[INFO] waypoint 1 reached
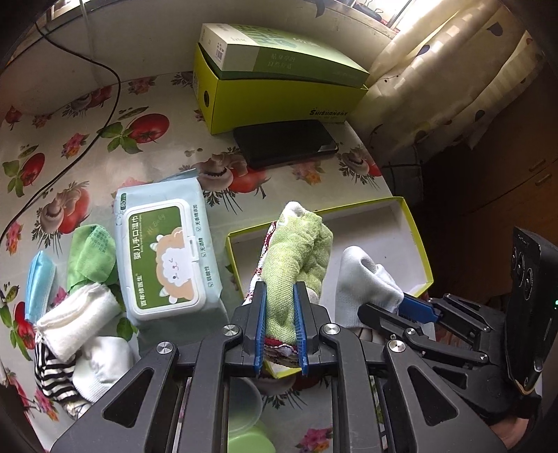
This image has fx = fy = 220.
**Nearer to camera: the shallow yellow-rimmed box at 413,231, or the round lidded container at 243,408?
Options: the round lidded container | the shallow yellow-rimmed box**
the round lidded container

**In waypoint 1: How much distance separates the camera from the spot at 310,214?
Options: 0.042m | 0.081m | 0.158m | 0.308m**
0.158m

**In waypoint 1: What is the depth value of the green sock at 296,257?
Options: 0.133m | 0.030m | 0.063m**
0.133m

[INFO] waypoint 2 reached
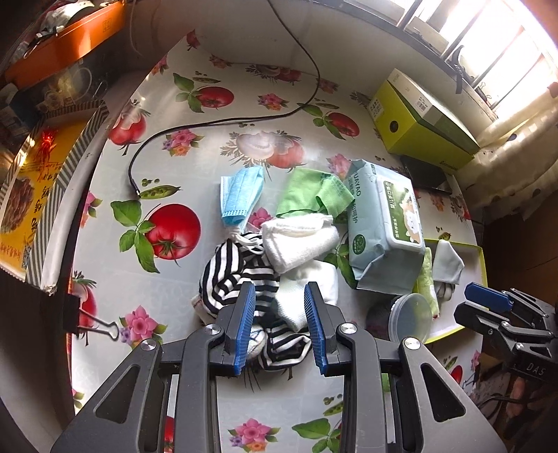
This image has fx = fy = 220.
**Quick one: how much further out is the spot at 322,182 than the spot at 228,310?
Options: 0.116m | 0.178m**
0.178m

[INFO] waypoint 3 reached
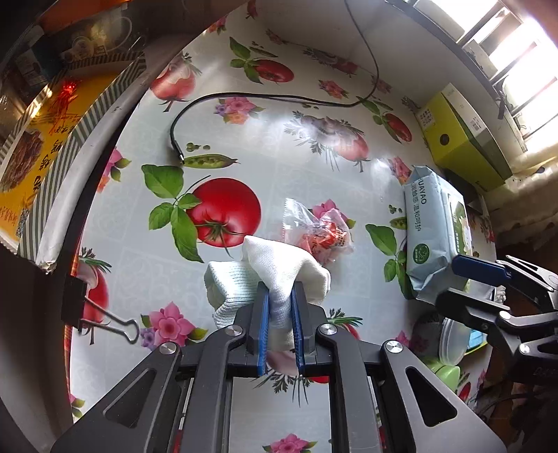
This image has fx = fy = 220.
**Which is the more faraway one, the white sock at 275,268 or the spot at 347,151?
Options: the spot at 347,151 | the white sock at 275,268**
the spot at 347,151

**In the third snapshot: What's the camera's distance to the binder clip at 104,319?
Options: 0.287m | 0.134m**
0.134m

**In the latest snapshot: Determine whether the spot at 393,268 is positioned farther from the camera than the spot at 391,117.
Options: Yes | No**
No

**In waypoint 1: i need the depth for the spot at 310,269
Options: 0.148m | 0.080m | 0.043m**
0.148m

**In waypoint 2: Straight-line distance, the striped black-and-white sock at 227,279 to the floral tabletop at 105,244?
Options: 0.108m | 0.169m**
0.169m

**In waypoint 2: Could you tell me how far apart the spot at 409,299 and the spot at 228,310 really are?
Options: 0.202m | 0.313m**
0.202m

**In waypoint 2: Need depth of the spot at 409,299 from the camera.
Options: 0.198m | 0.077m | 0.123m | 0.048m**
0.198m

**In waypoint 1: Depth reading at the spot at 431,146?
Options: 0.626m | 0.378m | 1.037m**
0.626m

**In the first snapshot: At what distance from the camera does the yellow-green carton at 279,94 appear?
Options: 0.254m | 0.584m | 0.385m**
0.254m

